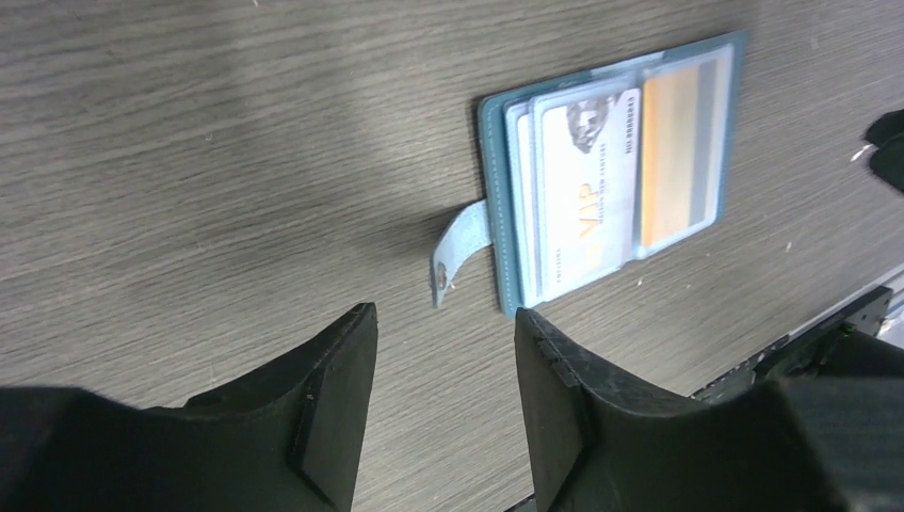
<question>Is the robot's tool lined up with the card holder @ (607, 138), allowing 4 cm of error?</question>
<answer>No</answer>
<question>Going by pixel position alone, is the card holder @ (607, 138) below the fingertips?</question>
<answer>No</answer>
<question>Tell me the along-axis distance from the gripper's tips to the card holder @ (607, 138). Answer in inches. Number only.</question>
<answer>3.5</answer>
